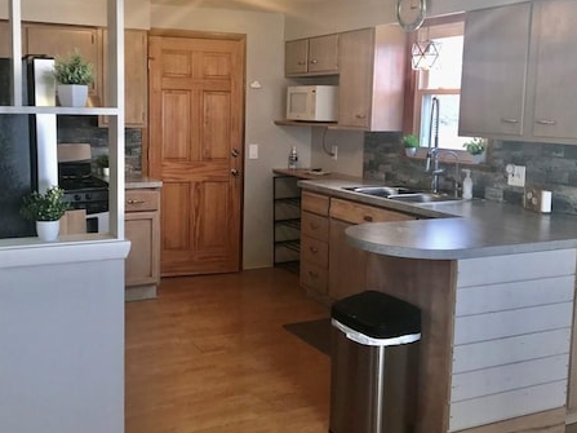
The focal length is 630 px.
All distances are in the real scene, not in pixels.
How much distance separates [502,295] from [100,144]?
12.1 feet

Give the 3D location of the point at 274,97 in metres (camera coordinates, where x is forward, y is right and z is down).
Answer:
(5.98, -0.14, -1.13)

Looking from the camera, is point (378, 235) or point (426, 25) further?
point (426, 25)

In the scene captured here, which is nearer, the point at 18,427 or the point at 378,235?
the point at 18,427

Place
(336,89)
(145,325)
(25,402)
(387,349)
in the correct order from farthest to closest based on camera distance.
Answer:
(336,89)
(145,325)
(387,349)
(25,402)

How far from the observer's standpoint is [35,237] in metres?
2.14

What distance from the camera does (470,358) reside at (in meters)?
2.85

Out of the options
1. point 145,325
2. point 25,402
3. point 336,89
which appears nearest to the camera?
point 25,402

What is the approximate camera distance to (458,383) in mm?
2841

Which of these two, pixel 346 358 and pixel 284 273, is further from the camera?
pixel 284 273

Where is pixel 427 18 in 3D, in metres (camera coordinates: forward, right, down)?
(4.30, 0.94, -1.34)

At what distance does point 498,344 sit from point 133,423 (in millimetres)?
1752

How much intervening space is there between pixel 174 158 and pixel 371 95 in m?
1.90

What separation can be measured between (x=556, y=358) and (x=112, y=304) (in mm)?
2114

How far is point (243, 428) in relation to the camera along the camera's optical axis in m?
3.08

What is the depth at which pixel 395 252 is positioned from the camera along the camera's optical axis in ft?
8.87

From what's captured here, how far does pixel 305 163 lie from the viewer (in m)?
6.18

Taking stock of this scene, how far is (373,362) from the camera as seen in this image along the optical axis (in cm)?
285

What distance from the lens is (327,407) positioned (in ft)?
10.9

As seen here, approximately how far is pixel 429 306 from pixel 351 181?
2364mm

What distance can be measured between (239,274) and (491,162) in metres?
2.60

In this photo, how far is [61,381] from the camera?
2.12 metres

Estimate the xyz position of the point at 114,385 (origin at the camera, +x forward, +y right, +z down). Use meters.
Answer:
(2.20, -0.61, 0.59)
